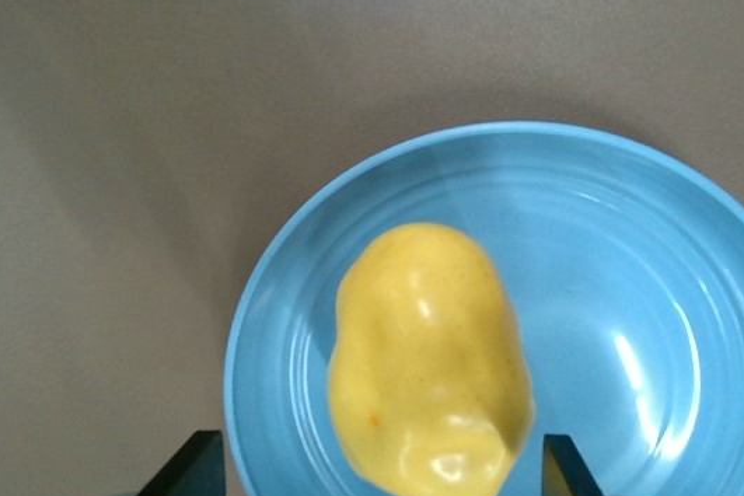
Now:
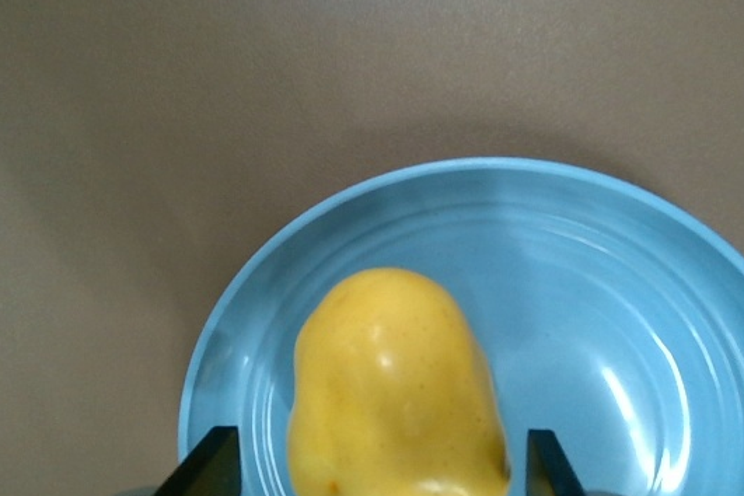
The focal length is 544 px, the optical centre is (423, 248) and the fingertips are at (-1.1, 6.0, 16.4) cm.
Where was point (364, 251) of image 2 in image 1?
[401, 209]
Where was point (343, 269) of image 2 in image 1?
[380, 226]
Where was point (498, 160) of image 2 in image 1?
[530, 125]
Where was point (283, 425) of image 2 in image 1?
[319, 370]
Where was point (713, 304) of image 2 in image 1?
[725, 265]
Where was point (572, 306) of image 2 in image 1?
[591, 265]
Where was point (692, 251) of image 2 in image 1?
[709, 214]
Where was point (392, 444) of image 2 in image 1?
[430, 379]
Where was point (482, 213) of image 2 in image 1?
[512, 175]
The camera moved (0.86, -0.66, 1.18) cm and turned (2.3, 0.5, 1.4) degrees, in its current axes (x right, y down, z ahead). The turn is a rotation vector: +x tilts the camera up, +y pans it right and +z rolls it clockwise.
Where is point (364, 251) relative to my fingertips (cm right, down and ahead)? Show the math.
Same point in image 1: (401, 209)
Lens distortion: small
With the camera's turn undone = (401, 209) rotated by (-2.3, -0.5, -1.4) degrees = (396, 231)
Shift in x = 396 - 364 = 32 px
Pixels from centre = 396 - 423 = -27 px
Depth = (focal length * move right - pixels from centre * move ahead) / shift = (544 * 0.86 - (-27) * 1.18) / 32 = (467.84 - (-31.86)) / 32 = 499.7 / 32 = 15.6 cm
Right of the camera = (x - centre x) * depth / focal length = (364 - 423) * 15.6 / 544 = -1.7 cm
Down from the camera = (y - centre y) * depth / focal length = (251 - 248) * 15.6 / 544 = 0.1 cm
From the fingertips = (right, down, depth) - fingertips = (-1.7, 0.1, 15.6) - (-1.1, 6.0, 16.4) = (-0.6, -5.9, -0.8) cm
Between the fingers? no
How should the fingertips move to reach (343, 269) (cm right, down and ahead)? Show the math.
Same point in image 1: (380, 226)
Lens distortion: small
With the camera's turn undone = (380, 226) rotated by (-2.3, -0.5, -1.4) degrees = (375, 249)
Shift in x = 375 - 343 = 32 px
Pixels from centre = 375 - 423 = -48 px
Depth = (focal length * move right - pixels from centre * move ahead) / shift = (544 * 0.86 - (-48) * 1.18) / 32 = (467.84 - (-56.64)) / 32 = 524.48 / 32 = 16.4 cm
Right of the camera = (x - centre x) * depth / focal length = (343 - 423) * 16.4 / 544 = -2.4 cm
Down from the camera = (y - centre y) * depth / focal length = (269 - 248) * 16.4 / 544 = 0.6 cm
From the fingertips = (right, down, depth) - fingertips = (-2.4, 0.6, 16.4) - (-1.1, 6.0, 16.4) = (-1.3, -5.4, 0.0) cm
Between the fingers? no
